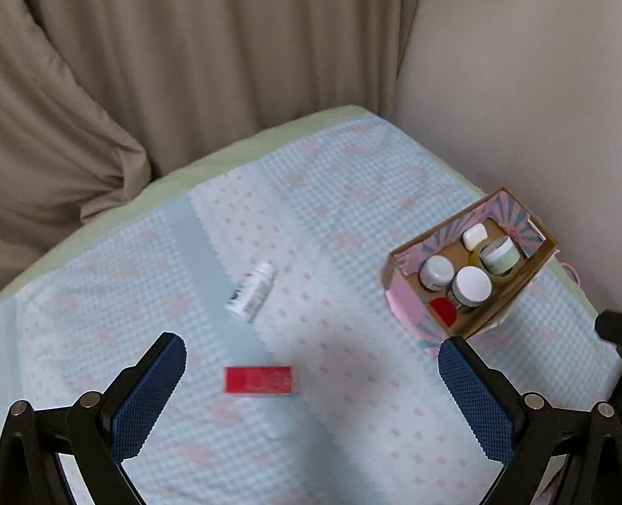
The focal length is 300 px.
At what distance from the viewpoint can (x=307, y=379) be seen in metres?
0.44

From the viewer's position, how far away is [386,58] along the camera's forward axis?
30.56 inches

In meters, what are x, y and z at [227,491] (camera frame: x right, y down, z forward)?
(-0.127, 0.358, 0.335)

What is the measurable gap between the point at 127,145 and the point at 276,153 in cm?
36.9

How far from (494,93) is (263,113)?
66.8cm

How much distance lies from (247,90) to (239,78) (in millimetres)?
52

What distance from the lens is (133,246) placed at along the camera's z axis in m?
0.59

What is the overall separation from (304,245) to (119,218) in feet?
1.55

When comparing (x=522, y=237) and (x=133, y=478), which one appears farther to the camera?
(x=522, y=237)

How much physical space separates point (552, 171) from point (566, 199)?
0.08 metres

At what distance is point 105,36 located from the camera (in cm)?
40.3

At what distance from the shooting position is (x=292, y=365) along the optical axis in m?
0.45

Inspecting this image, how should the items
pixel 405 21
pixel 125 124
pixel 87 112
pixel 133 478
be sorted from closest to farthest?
pixel 133 478
pixel 87 112
pixel 125 124
pixel 405 21

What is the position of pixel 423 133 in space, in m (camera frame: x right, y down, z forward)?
(0.378, -0.400, 0.909)

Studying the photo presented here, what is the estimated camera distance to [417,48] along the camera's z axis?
0.72 meters

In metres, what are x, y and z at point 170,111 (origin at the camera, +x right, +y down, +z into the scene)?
(-0.350, -0.352, 0.637)

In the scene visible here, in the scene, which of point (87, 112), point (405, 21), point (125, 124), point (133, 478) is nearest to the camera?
point (133, 478)

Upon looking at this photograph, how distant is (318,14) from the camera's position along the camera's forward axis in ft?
2.11

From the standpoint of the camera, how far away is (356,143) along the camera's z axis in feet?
2.38

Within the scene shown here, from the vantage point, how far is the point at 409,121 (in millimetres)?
934

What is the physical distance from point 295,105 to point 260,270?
0.62 metres

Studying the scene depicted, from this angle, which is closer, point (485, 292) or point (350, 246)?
point (485, 292)

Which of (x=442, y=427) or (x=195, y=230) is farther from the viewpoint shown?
(x=195, y=230)
